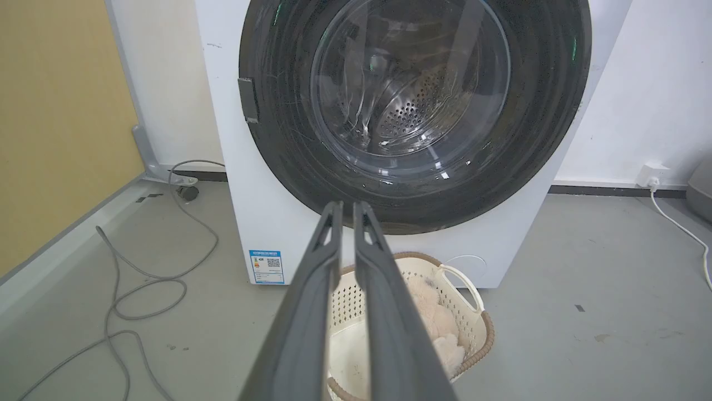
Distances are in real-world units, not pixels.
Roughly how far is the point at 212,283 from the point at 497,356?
0.687 meters

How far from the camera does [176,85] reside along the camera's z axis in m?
0.908

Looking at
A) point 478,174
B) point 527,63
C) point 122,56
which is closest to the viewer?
point 527,63

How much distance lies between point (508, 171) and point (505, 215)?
12.5 centimetres

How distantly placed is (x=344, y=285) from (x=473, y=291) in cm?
24.3

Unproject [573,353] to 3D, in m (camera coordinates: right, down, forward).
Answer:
(0.481, 0.346, 0.567)

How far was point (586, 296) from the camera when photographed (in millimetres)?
694

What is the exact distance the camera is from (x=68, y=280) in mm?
673

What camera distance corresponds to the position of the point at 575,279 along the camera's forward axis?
0.744 meters

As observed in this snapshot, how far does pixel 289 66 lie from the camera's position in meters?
0.383

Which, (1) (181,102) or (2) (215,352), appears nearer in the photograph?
(2) (215,352)

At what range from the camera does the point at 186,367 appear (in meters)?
0.518

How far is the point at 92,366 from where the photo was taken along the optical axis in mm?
505

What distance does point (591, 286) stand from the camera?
723mm

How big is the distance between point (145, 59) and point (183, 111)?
0.190m

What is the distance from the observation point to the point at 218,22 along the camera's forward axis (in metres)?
0.362

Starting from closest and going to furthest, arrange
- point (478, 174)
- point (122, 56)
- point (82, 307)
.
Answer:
1. point (478, 174)
2. point (82, 307)
3. point (122, 56)

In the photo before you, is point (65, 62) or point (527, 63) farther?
point (65, 62)

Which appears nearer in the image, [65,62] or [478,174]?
[478,174]

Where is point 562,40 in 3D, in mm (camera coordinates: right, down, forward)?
(277, -206, 345)

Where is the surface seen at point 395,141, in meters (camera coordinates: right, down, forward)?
(0.079, -0.101, 0.512)

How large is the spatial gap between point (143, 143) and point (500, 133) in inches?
44.16

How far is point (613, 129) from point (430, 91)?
3.312 ft
